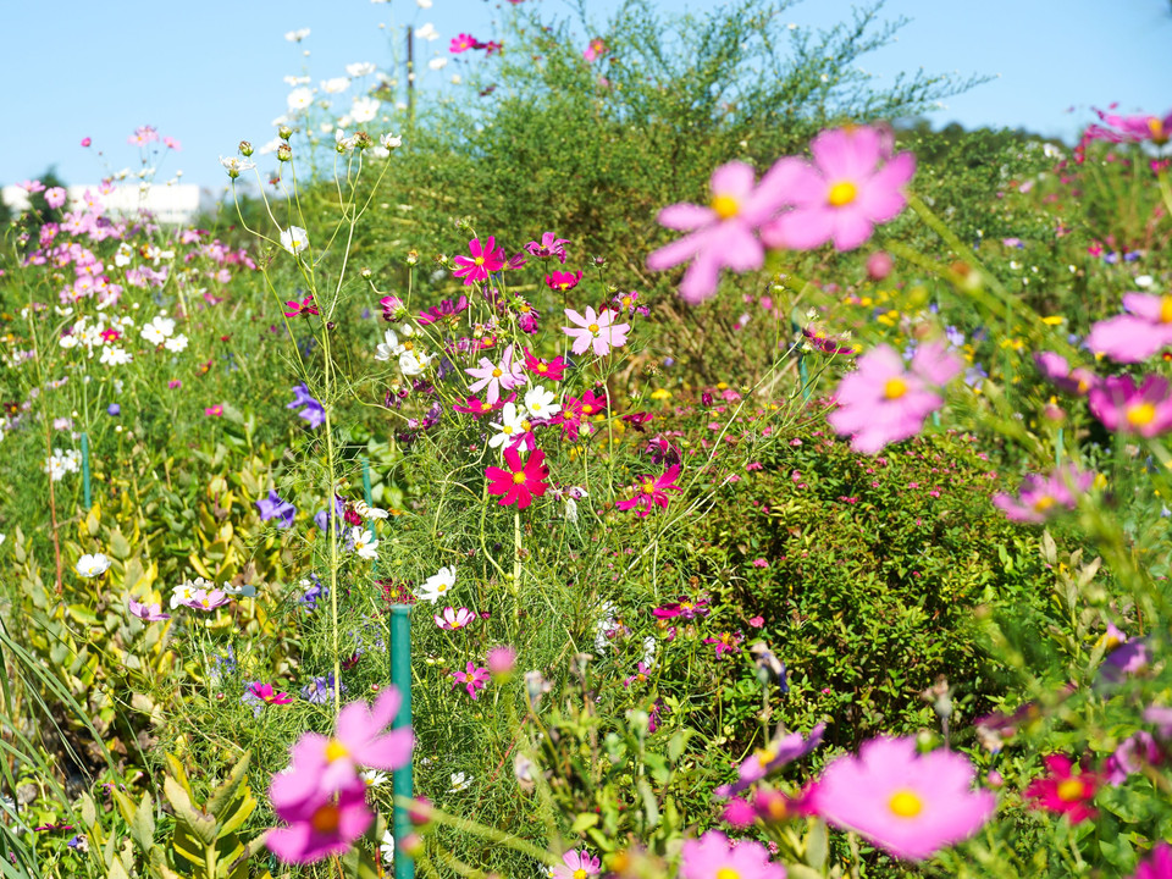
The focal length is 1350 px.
what length is the magenta cosmos flower @ (904, 797)
7.5 cm

Could you estimate how far the magenta cosmos flower @ (904, 797) is from the camera?
56.7 cm

